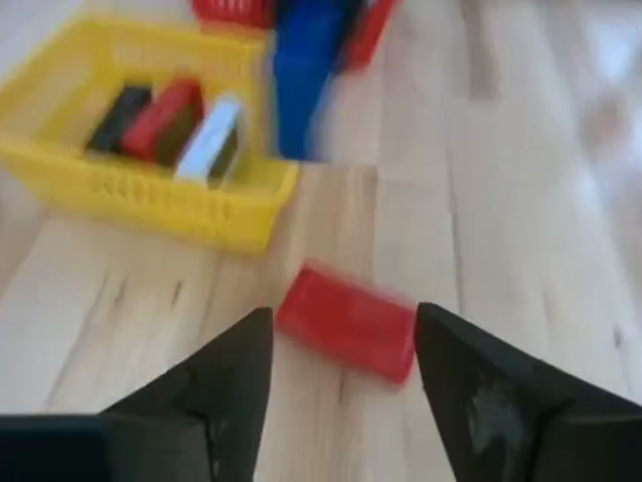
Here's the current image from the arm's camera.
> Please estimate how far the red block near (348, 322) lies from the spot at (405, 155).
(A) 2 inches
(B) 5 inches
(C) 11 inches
B
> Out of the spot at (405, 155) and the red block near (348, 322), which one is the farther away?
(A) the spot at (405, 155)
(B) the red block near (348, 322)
A
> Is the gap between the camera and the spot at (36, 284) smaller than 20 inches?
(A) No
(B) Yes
B
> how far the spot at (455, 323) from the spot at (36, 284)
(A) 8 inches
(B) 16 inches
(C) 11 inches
A
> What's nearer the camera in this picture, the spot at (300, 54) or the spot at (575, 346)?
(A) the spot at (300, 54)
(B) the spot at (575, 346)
A
